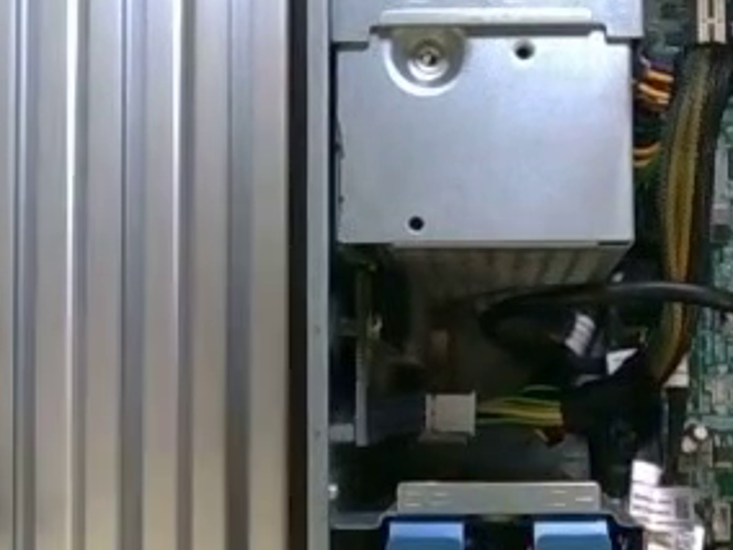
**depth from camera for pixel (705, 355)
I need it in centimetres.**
It's 34.9 centimeters away.

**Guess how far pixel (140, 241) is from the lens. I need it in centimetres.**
40.6 centimeters from the camera.

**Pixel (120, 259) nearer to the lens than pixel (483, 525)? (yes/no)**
no

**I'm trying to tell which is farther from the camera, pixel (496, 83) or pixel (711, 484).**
My answer is pixel (711, 484).

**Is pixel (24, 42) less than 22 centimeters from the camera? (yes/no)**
no

